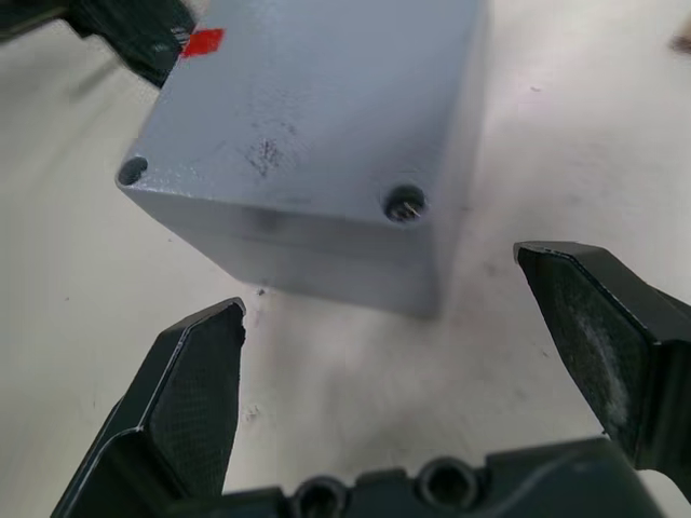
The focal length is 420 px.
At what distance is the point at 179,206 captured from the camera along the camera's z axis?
0.096m

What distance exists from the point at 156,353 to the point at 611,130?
0.153m

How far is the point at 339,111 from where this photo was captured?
0.300ft

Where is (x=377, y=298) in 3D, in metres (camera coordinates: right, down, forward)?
(0.008, 0.011, 0.119)

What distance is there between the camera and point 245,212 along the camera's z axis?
0.291 ft

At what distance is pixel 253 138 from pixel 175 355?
0.160ft

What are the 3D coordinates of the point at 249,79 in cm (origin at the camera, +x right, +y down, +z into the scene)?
(-2.4, -4.3, 10.1)

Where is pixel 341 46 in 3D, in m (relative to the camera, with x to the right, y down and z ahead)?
(-0.001, -0.050, 0.100)

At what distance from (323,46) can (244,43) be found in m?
0.022

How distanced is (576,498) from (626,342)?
28mm

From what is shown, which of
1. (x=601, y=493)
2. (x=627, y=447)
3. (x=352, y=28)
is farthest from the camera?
(x=352, y=28)

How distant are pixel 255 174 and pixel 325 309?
57mm

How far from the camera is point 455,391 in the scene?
11.5 cm

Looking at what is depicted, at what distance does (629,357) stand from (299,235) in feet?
0.212

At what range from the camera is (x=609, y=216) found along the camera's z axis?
128 mm

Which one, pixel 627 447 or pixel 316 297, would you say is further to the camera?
pixel 316 297

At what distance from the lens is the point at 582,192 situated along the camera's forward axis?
0.132 m

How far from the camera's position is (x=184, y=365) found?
0.240ft

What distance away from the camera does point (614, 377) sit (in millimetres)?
70

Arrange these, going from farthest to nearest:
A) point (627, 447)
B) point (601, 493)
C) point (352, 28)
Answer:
point (352, 28) > point (627, 447) > point (601, 493)

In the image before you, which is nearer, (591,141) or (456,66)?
(456,66)

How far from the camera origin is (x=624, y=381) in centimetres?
6.7

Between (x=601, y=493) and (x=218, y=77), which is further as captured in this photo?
(x=218, y=77)
